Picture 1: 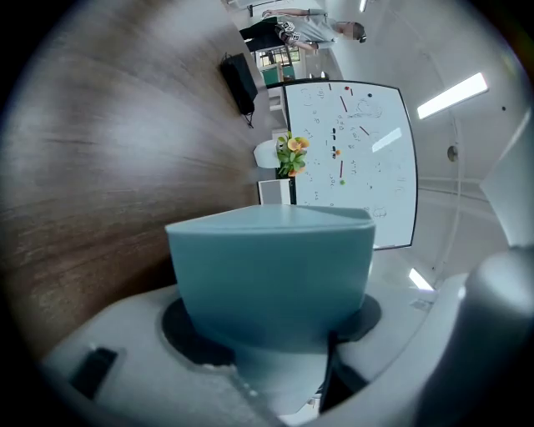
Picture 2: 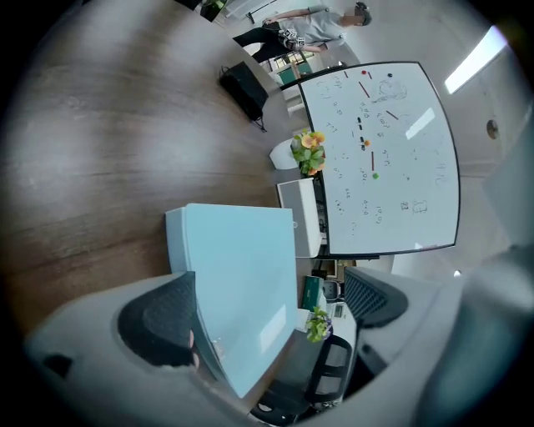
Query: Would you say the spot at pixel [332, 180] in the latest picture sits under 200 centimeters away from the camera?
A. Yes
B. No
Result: A.
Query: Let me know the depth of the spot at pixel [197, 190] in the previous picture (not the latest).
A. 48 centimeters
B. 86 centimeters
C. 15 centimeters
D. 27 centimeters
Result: C.
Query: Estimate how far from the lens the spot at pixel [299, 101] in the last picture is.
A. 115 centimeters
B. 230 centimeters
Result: B.
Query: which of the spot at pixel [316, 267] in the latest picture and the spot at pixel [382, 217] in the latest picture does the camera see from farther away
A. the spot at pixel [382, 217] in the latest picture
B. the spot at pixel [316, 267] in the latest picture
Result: B.
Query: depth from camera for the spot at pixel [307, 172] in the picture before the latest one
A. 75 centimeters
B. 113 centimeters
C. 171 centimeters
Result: A.
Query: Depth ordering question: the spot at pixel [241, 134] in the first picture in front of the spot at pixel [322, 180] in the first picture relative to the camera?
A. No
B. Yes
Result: B.
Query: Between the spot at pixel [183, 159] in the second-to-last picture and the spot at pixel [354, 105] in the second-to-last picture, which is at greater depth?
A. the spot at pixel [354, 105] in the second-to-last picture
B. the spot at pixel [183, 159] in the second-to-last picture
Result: A.
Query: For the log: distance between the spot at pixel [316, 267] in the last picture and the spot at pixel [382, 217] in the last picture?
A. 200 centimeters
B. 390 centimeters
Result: B.
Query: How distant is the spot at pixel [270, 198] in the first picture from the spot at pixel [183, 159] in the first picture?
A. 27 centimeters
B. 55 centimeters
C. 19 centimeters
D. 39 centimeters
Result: A.
